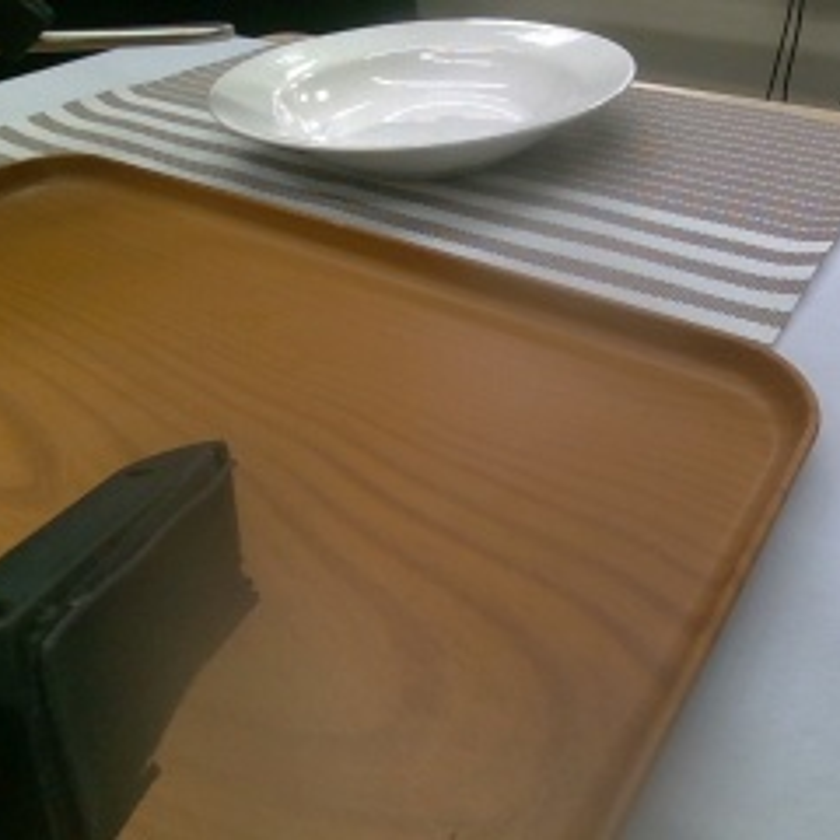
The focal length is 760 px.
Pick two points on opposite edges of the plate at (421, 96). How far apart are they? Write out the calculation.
Actual size ≈ 19.2 cm
Edges: (211, 99), (610, 99)
Size in pixels = 610 - 211 = 399 px
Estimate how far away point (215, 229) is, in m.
0.318
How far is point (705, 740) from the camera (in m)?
0.149
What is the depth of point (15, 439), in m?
0.219
